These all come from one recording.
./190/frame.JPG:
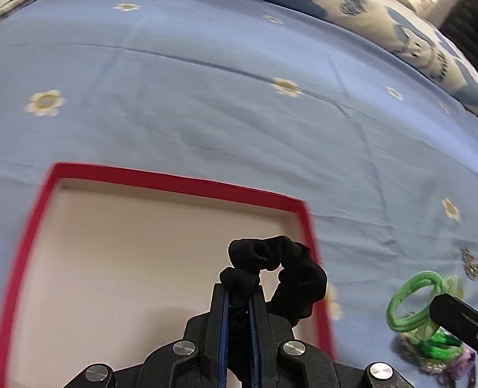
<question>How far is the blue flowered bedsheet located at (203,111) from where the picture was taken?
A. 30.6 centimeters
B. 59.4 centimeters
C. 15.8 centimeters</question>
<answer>A. 30.6 centimeters</answer>
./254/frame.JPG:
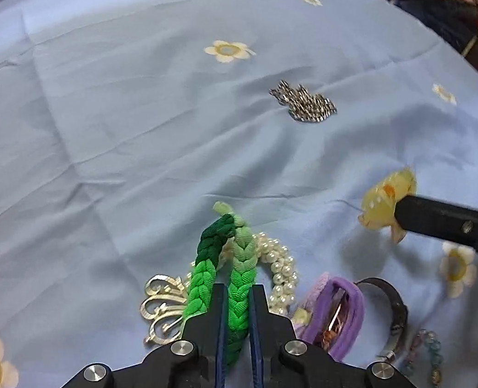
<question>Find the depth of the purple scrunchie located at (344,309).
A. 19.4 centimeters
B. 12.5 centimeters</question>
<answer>B. 12.5 centimeters</answer>
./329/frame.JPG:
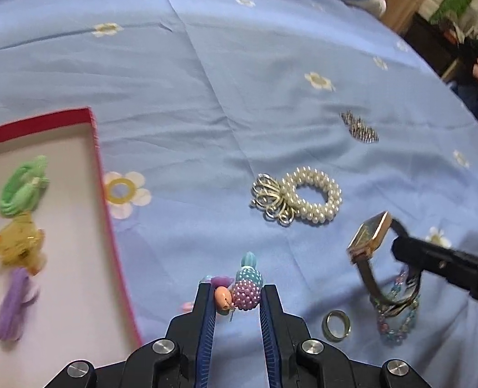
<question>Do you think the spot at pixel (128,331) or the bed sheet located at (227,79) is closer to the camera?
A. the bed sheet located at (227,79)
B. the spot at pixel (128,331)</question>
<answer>B. the spot at pixel (128,331)</answer>
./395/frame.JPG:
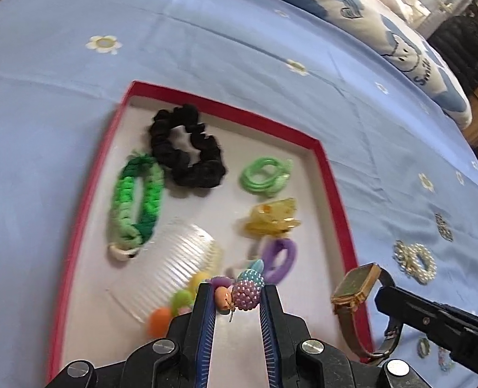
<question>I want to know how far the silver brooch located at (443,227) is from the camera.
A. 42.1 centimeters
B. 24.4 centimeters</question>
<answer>A. 42.1 centimeters</answer>
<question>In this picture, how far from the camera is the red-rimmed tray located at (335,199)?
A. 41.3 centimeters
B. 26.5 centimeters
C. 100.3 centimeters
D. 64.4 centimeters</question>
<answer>B. 26.5 centimeters</answer>
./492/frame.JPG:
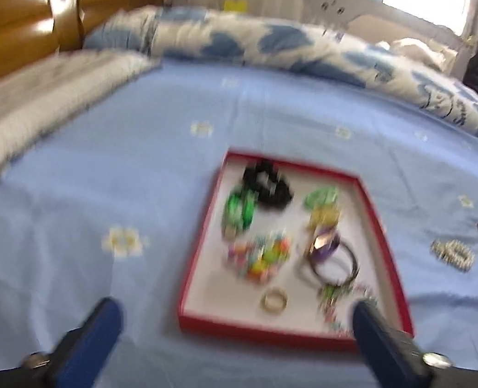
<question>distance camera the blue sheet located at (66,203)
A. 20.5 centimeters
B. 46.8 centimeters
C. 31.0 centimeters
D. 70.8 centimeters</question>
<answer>C. 31.0 centimeters</answer>
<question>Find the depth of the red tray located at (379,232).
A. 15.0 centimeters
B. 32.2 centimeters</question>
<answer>B. 32.2 centimeters</answer>
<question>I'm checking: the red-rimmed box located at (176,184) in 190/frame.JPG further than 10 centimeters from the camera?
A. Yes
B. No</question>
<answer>A. Yes</answer>
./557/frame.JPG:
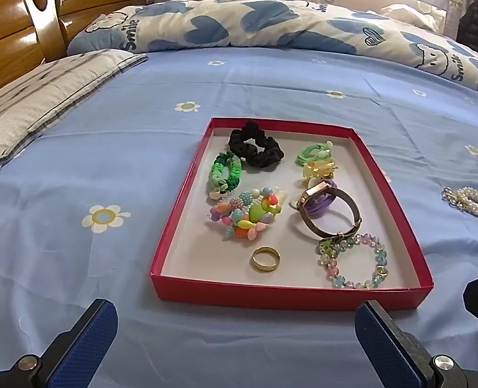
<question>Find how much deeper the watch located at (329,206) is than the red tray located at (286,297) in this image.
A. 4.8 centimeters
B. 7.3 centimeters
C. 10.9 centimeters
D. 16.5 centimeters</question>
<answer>C. 10.9 centimeters</answer>
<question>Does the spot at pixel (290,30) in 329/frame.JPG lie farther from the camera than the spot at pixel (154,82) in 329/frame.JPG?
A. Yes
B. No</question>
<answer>A. Yes</answer>
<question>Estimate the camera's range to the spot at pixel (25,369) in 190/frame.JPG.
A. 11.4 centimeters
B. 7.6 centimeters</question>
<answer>A. 11.4 centimeters</answer>
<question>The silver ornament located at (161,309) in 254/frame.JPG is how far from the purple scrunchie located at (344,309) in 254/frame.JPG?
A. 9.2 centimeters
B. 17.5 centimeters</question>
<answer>A. 9.2 centimeters</answer>
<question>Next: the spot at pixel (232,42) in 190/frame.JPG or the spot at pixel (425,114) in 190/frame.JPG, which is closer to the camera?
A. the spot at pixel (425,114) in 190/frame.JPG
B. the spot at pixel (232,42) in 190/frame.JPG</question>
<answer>B. the spot at pixel (232,42) in 190/frame.JPG</answer>
